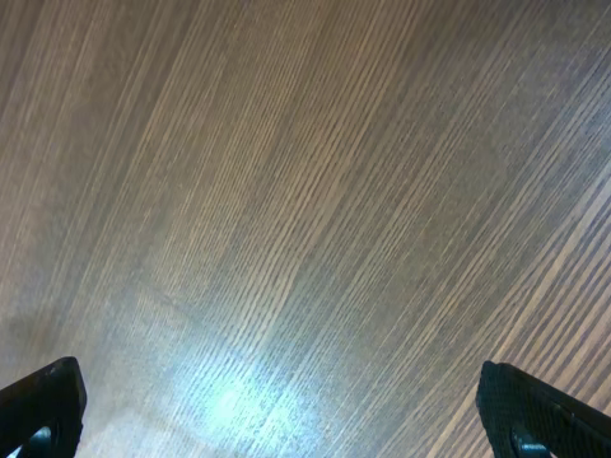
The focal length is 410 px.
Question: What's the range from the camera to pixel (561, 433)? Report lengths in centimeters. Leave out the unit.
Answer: 7.0

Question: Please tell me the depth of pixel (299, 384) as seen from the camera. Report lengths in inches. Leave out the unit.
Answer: 10.5

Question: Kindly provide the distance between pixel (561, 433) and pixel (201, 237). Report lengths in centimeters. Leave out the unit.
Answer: 23.3

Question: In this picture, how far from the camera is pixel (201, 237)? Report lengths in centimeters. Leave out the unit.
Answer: 27.2

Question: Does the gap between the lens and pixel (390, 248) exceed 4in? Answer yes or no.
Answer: yes

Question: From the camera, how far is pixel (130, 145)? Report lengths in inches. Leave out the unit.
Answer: 11.0

